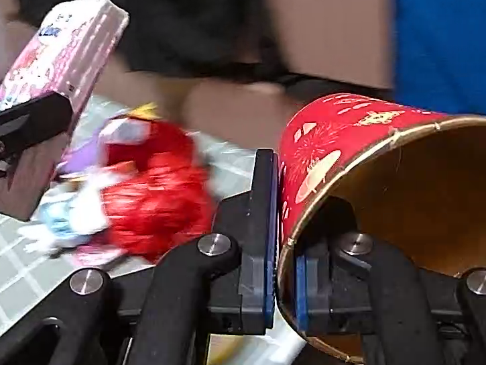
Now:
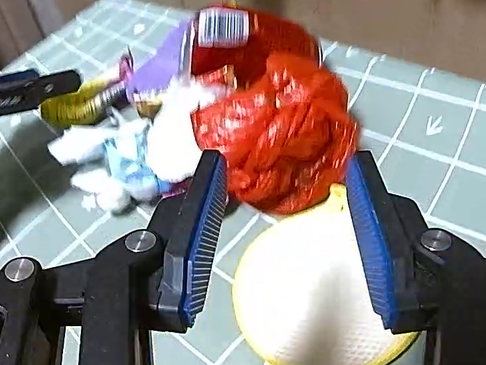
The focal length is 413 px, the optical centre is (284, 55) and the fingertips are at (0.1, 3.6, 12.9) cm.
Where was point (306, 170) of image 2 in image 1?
[176, 234]
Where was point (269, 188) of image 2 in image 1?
[150, 245]
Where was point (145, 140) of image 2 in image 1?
[71, 206]
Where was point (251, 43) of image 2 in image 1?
[148, 143]
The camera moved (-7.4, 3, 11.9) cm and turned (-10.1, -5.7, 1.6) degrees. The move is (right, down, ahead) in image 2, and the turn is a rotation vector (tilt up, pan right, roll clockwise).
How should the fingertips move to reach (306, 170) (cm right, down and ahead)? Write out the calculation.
In image 1: (176, 234)
Lens distortion: too large to triangulate
Estimated depth ≈ 26.0 cm
Right of the camera ≈ 1.4 cm
Down from the camera ≈ 7.5 cm
Offset = (right, down, depth) - fingertips = (1.4, 7.5, 26.0) - (0.1, 3.6, 12.9) = (1.3, 3.9, 13.1) cm
Between the fingers? no
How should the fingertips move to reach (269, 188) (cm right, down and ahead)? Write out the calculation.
In image 1: (150, 245)
Lens distortion: too large to triangulate
Estimated depth ≈ 24.7 cm
Right of the camera ≈ -0.9 cm
Down from the camera ≈ 8.2 cm
Offset = (right, down, depth) - fingertips = (-0.9, 8.2, 24.7) - (0.1, 3.6, 12.9) = (-1.0, 4.6, 11.8) cm
Between the fingers? no
